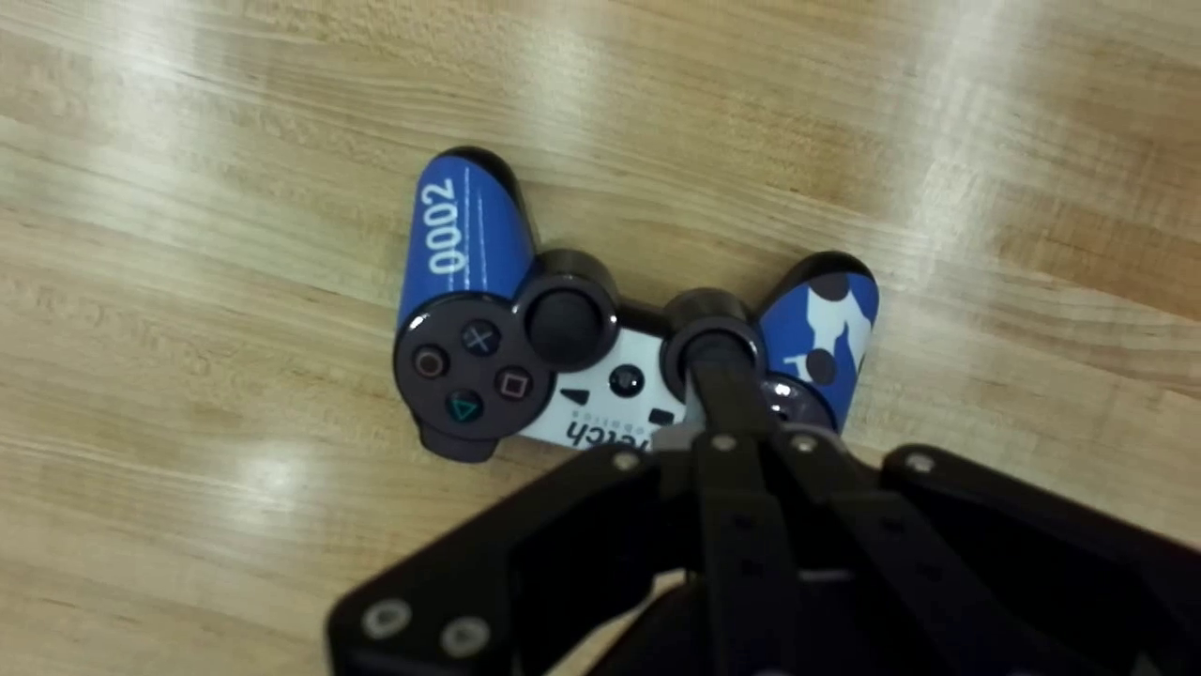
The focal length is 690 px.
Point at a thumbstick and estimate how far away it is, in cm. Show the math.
Pixel: (565, 327)
Edge pixels: (553, 291), (576, 365)
Size in the image = sqrt((576 - 553)**2 + (365 - 291)**2) = 77 px
Real size ~ 2.2 cm
Distance = focal length * real size / size in the image = 690 * 2.2 / 77 = 19.7 cm
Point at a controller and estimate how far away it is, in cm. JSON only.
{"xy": [536, 358], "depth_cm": 20.2}
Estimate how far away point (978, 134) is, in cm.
23.6
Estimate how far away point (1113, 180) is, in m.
0.24
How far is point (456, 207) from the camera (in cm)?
20.7
